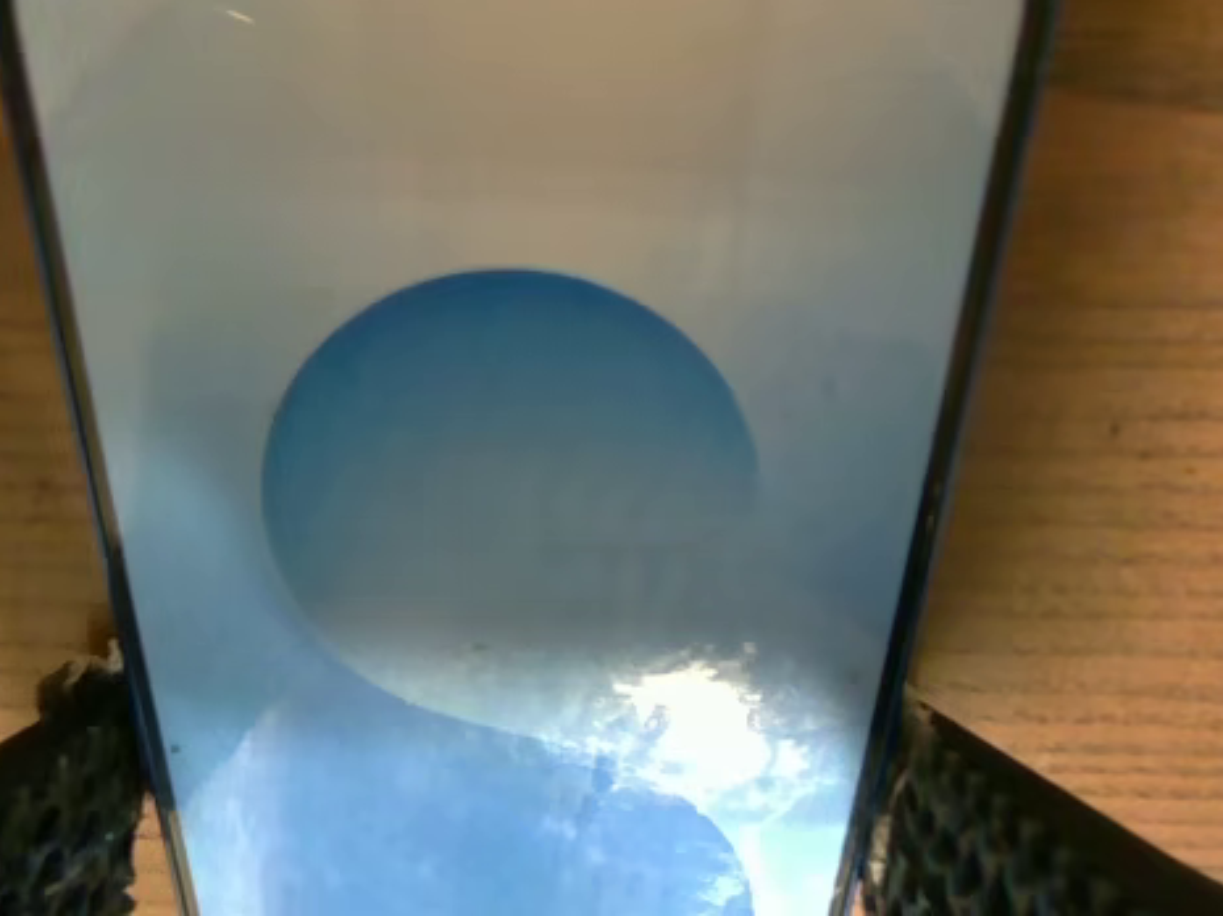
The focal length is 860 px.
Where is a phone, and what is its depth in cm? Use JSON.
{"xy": [522, 240], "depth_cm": 6.4}
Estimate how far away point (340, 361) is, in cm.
6.9
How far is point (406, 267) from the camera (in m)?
0.065
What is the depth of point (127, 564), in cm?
7.7
